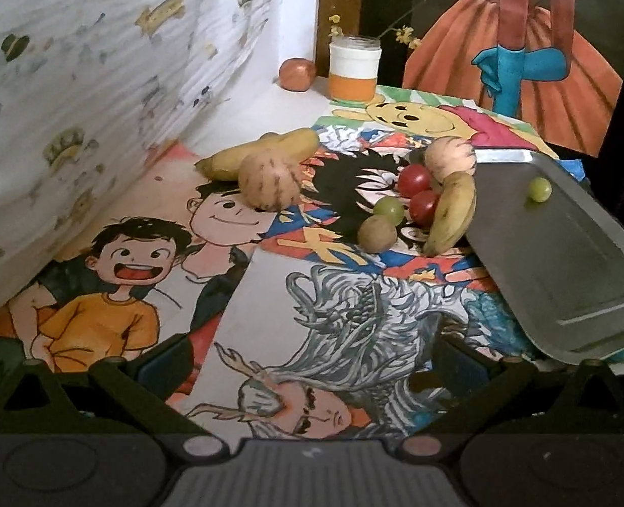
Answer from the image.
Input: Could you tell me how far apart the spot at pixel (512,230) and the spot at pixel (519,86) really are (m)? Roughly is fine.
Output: My estimate is 0.67 m.
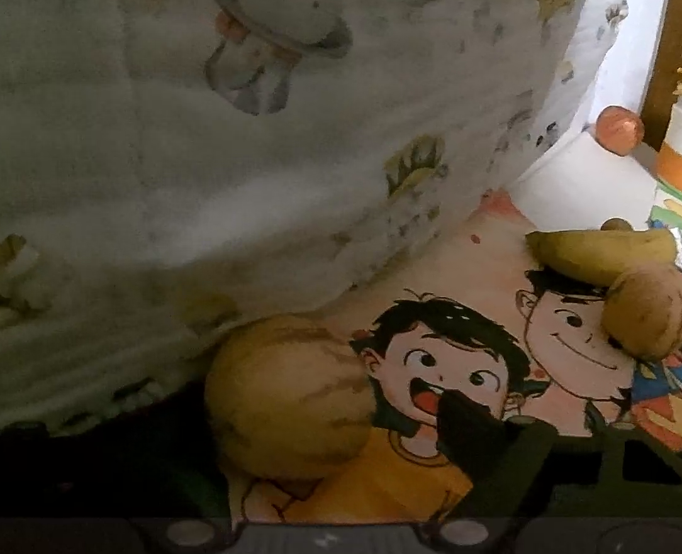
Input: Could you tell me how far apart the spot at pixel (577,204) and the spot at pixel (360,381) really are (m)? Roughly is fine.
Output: My estimate is 0.31 m.
